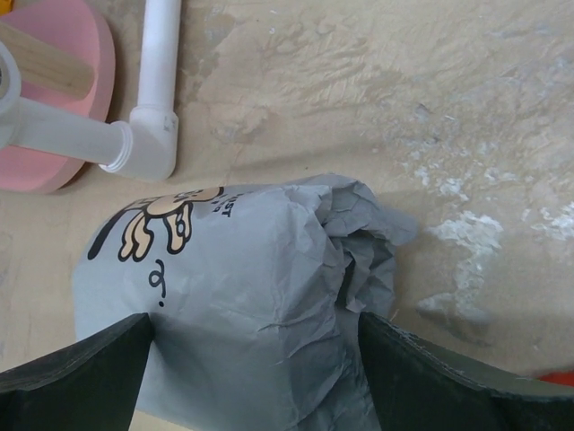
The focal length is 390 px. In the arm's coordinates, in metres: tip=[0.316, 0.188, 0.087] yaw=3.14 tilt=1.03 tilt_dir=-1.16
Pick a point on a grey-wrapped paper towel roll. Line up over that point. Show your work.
Grey-wrapped paper towel roll: pixel (254, 264)
Going straight down, the gripper lands at: (253, 316)
Offset right in the picture ~ 0.018 m
Offset up in the picture ~ 0.018 m
Picture right, in the arm's axes = (cos(yaw), sin(yaw)) = (cos(3.14), sin(3.14)) = (-1.000, 0.002)
Picture up, in the arm's axes = (-sin(yaw), cos(yaw)) = (-0.002, -1.000)
Move = offset right * picture right + offset up * picture up = 0.018 * (-1.000, 0.002) + 0.018 * (-0.002, -1.000) = (-0.018, -0.018) m
Target = tip + move = (0.316, 0.188) + (-0.018, -0.018) = (0.298, 0.170) m
Length of the move = sqrt((-0.018)**2 + (-0.018)**2) = 0.025 m
Lined up to begin with (within 0.02 m)? 0.025 >= 0.02, so no
